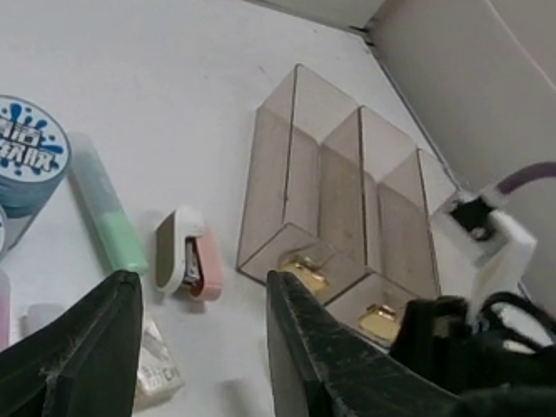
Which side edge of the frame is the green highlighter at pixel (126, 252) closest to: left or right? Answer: left
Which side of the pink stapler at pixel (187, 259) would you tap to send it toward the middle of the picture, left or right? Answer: left
